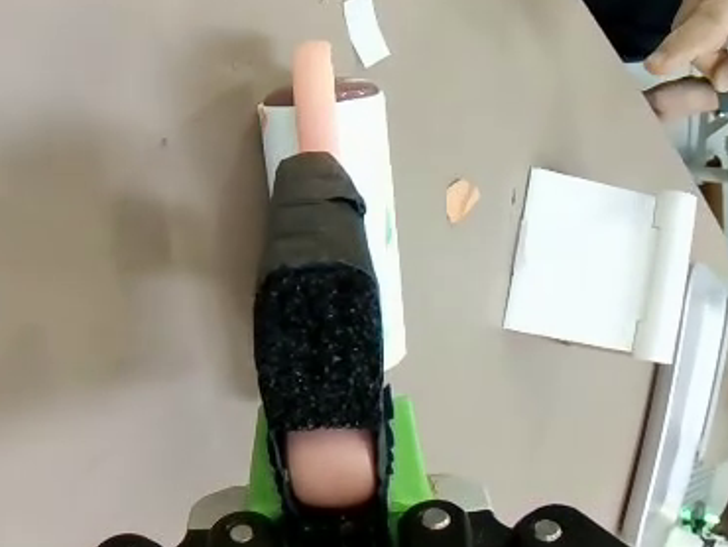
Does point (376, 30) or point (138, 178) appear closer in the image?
point (138, 178)

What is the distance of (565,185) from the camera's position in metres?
0.435

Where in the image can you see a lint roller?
[355, 219]

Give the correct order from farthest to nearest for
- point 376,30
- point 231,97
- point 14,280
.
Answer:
point 376,30
point 231,97
point 14,280

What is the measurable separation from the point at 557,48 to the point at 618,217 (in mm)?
121

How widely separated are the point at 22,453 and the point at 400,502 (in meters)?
0.135

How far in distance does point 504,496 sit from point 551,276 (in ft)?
0.530

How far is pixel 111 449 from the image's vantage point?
0.720 ft

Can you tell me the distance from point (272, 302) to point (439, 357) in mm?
288

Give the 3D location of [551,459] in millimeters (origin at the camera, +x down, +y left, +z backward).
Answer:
(147, -150, -540)

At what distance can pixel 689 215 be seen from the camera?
0.423m

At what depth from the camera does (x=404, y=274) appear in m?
0.339

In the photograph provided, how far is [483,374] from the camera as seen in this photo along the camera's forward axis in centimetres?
41.8

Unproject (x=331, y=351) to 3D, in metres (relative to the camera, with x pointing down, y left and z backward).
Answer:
(0.011, 0.004, -0.096)

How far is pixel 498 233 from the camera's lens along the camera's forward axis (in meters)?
0.410

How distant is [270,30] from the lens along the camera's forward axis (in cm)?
25.0

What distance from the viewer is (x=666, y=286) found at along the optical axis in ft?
1.369

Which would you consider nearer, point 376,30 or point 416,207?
point 376,30
